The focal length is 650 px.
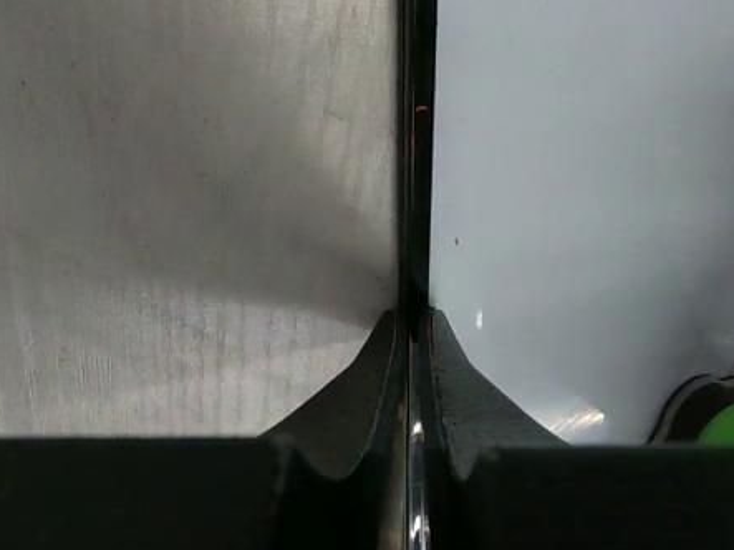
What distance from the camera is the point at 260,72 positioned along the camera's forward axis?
0.109m

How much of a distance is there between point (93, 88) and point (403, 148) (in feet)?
0.176

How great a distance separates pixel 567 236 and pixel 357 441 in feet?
0.301

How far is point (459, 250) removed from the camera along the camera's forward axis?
0.462 ft

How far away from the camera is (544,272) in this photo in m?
0.154

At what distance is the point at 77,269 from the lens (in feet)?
0.391

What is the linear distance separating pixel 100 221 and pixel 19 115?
21 millimetres

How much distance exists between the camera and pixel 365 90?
11.5 centimetres

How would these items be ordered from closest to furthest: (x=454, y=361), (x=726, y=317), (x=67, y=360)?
1. (x=454, y=361)
2. (x=67, y=360)
3. (x=726, y=317)

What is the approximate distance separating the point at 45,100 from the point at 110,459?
84 millimetres

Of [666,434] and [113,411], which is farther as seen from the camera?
[666,434]

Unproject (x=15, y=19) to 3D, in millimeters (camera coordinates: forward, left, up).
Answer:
(94, 50, 36)

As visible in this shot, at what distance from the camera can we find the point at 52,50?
98 mm

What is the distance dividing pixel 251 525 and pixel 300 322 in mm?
110

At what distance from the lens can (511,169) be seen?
13.4 centimetres

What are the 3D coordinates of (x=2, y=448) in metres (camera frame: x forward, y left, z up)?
(0.035, 0.019, -0.009)

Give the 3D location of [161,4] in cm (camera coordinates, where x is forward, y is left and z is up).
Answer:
(9.9, 3.1, 4.1)

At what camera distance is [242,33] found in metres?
0.104

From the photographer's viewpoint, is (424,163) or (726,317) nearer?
(424,163)

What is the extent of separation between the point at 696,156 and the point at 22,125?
0.142 meters

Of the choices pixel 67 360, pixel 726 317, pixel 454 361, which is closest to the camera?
pixel 454 361

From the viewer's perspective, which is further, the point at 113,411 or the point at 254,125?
the point at 113,411

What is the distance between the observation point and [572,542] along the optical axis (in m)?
0.030
